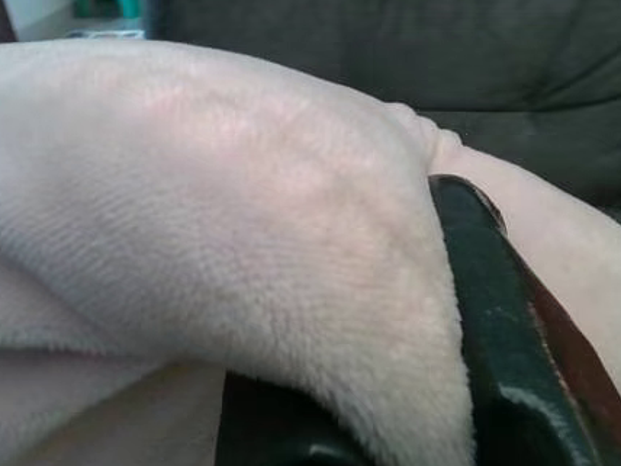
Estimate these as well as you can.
Query: Figure out whether the point at (475, 31) or the point at (54, 166) is nearer the camera. Answer in JSON.
Result: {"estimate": "point at (54, 166)"}
Query: The point at (475, 31) from the point at (572, 52), distance (inches)? Answer in JSON.
Result: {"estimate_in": 4.9}
Query: Could you work out the distance between the point at (521, 89) and the point at (57, 125) (inches)? Answer in JSON.
Result: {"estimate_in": 29.7}
